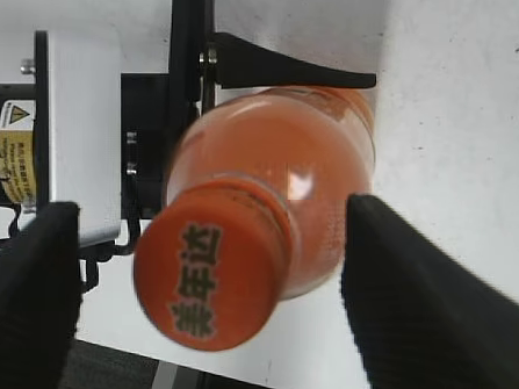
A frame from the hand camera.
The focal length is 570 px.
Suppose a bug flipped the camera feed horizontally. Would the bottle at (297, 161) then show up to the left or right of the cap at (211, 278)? Left.
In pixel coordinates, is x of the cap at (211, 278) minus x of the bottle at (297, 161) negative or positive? Negative.
